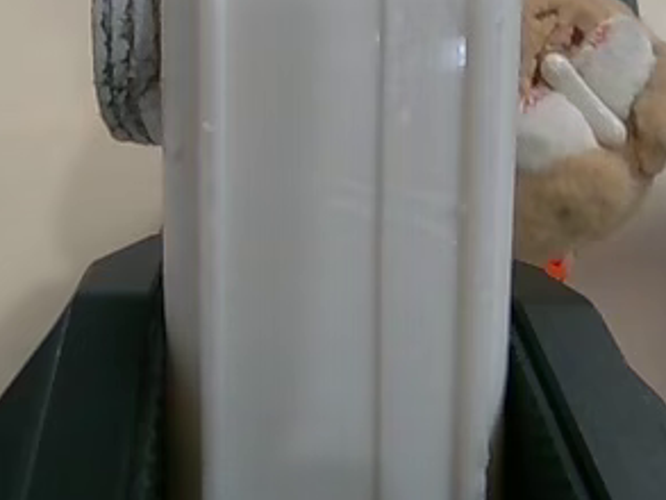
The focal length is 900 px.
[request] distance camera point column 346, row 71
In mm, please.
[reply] 67
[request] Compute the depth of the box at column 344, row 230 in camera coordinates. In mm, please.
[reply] 66
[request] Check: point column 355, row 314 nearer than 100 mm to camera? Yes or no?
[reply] Yes
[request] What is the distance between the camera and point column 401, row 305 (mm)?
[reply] 67
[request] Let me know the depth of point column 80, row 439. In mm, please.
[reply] 60
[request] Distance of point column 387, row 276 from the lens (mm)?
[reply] 66
